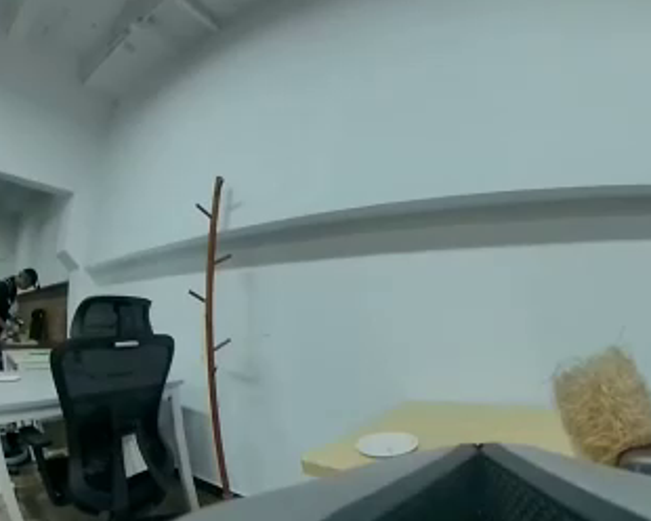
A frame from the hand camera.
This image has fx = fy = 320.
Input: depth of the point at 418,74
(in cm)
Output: Around 113.7 centimetres.
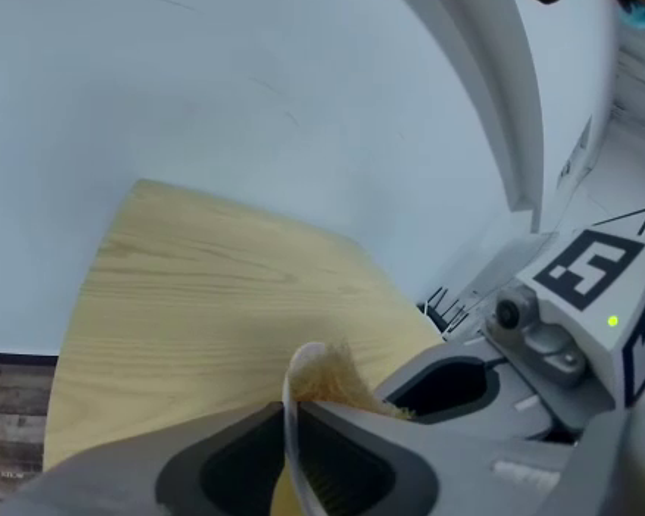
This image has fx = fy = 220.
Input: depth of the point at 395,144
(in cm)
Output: Around 54.5 centimetres.
